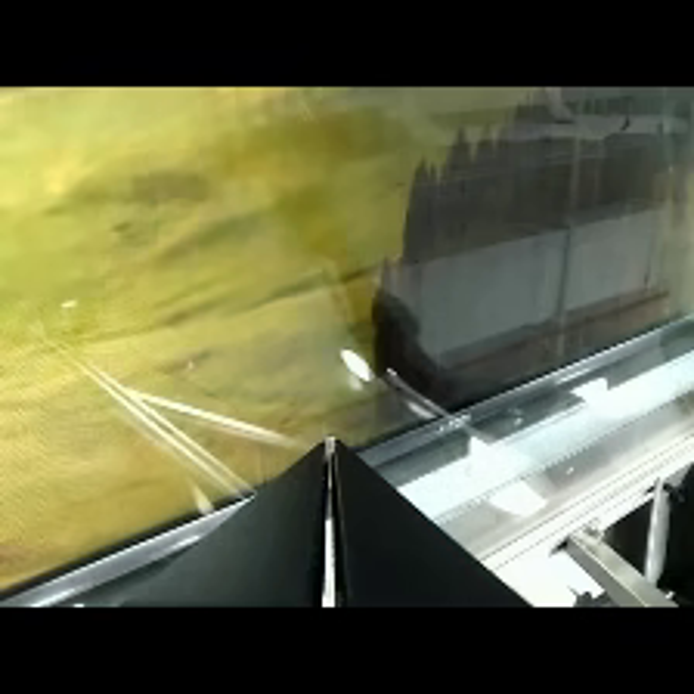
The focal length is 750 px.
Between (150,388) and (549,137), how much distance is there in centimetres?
28.2

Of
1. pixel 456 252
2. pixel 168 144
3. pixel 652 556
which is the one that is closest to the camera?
pixel 168 144

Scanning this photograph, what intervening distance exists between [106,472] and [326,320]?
13.2cm

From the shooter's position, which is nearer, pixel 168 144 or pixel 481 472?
pixel 168 144

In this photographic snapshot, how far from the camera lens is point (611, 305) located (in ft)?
1.763

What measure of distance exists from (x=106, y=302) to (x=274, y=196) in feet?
0.301

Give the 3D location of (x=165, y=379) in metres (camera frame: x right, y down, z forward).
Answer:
(-0.072, 0.009, 0.339)

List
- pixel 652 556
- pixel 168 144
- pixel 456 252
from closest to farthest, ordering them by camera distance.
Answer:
pixel 168 144
pixel 456 252
pixel 652 556

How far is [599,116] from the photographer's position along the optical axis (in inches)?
18.48

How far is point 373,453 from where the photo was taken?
43.2cm

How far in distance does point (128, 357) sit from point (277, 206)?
3.86 inches

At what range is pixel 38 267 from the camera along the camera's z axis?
11.52 inches

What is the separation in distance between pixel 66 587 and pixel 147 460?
0.219 feet

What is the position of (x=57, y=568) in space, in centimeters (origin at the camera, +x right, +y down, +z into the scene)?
(-11.9, 9.4, 33.3)

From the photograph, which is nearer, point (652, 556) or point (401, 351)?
point (401, 351)

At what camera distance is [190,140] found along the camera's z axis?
0.315 metres

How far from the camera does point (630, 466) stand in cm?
61.3

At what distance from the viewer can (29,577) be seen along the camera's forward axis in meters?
0.327

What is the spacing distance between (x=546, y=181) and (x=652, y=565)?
390 millimetres

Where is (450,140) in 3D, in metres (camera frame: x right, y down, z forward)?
(0.069, -0.118, 0.401)

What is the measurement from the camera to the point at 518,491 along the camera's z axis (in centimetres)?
52.8

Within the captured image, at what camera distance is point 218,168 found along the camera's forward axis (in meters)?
0.326

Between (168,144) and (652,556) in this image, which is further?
(652,556)
